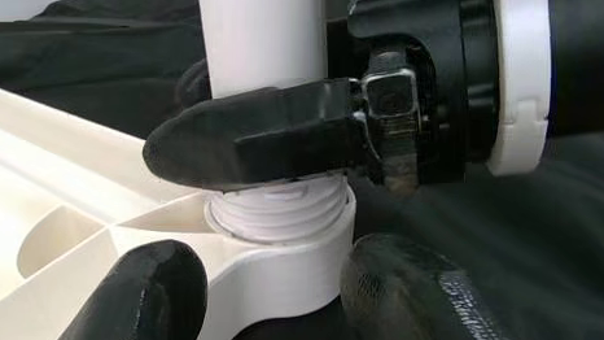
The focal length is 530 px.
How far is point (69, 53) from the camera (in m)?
0.44
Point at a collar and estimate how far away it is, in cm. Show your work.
Location: (281, 213)
Edges: (211, 225), (349, 201)
Span in pixels = sqrt((349 - 211)^2 + (225 - 201)^2) = 140 px
Actual span: about 4.9 cm
Distance = focal length * actual span / span in pixels = 530 * 4.9 / 140 = 18.6 cm
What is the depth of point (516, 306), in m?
0.19
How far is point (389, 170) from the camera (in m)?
0.13
